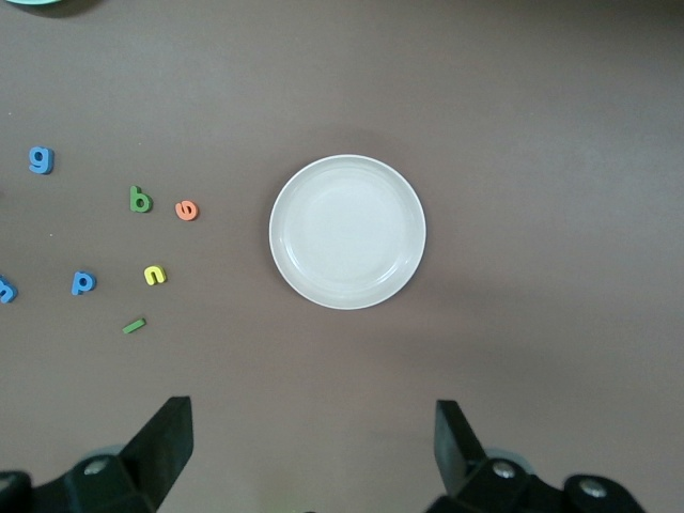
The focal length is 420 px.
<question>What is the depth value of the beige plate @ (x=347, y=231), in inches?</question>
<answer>21.4</answer>
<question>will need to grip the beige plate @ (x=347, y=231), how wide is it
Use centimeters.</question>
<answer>19.9</answer>
